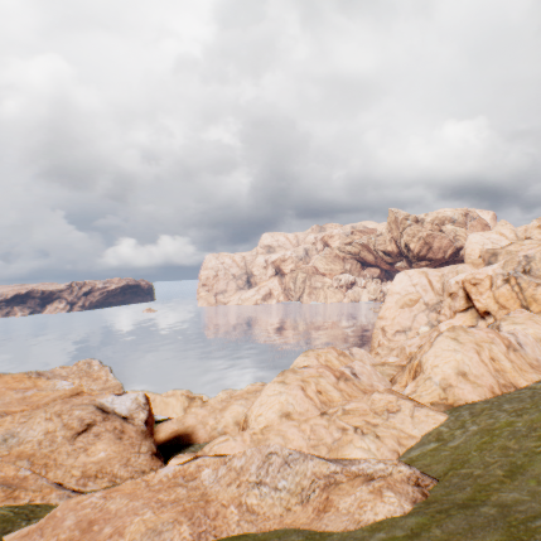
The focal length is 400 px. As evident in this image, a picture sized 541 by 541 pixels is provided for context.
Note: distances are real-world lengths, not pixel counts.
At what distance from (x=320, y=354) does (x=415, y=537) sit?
48022mm

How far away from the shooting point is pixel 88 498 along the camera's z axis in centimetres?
2125

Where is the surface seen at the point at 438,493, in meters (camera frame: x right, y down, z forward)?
(7.10, 9.21, 17.18)

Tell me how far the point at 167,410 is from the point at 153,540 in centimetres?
4685

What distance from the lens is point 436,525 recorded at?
13624 mm

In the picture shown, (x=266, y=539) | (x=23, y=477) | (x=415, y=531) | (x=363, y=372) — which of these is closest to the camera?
(x=415, y=531)

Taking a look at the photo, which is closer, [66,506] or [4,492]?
[66,506]

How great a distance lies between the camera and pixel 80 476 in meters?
31.9

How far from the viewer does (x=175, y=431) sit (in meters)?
46.2

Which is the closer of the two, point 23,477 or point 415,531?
point 415,531

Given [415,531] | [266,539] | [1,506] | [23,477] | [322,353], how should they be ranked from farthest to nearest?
[322,353] → [23,477] → [1,506] → [266,539] → [415,531]

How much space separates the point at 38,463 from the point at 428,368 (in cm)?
3045

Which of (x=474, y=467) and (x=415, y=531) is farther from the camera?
(x=474, y=467)

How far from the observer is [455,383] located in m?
32.5

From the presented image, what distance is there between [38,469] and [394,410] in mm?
25289

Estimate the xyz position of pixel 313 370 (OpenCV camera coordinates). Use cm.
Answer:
(429, 911, 3852)

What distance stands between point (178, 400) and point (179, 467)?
42397 millimetres

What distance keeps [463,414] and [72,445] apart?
94.3ft

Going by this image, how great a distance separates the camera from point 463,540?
1201 cm

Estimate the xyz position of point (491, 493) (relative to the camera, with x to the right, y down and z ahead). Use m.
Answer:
(8.59, 8.54, 15.64)

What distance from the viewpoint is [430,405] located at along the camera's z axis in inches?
1213

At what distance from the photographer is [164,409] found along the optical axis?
62467 millimetres

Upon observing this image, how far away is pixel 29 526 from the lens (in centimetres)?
2156
